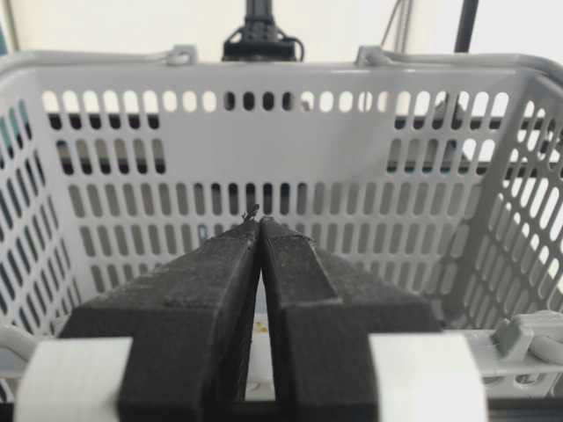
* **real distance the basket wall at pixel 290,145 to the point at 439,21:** 973 mm.
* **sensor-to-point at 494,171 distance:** 512 mm.
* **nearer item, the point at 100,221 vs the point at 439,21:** The point at 100,221.
